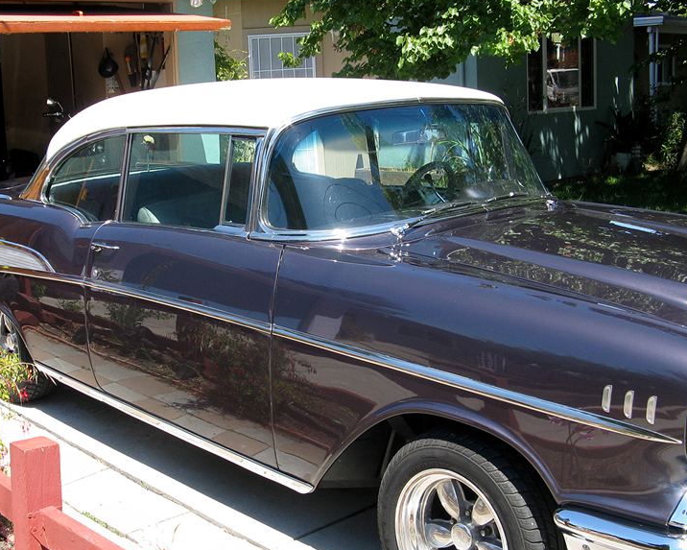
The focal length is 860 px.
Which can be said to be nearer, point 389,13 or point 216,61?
point 389,13

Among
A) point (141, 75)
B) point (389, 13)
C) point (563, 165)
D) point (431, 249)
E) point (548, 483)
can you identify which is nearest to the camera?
point (548, 483)

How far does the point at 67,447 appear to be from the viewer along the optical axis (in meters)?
4.68

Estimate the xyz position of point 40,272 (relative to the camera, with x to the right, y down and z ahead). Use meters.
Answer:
(-1.65, -0.02, 4.60)

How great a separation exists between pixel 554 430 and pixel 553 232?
1.23 m

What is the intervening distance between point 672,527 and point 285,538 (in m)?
1.76

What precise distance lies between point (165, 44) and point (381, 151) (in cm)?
721

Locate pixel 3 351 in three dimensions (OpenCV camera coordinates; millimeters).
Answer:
(-1896, 427, 4691)

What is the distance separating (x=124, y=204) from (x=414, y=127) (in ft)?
4.91

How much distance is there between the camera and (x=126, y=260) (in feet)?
13.3

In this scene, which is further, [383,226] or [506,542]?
[383,226]

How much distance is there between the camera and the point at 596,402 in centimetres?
255

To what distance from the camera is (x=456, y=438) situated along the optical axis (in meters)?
2.89

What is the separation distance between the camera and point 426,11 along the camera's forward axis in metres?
8.89

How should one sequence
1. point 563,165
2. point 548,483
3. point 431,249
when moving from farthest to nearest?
point 563,165 → point 431,249 → point 548,483

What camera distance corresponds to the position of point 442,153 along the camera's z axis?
3.92 meters

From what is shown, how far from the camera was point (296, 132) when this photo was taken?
11.8 feet

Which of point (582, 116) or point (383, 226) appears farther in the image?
point (582, 116)

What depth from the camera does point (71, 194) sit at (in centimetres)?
467

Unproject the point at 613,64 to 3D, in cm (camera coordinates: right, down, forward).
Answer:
(494, -385, 1613)

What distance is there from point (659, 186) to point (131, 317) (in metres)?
10.4

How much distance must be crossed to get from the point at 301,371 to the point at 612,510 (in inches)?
48.9

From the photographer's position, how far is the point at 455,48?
27.8ft
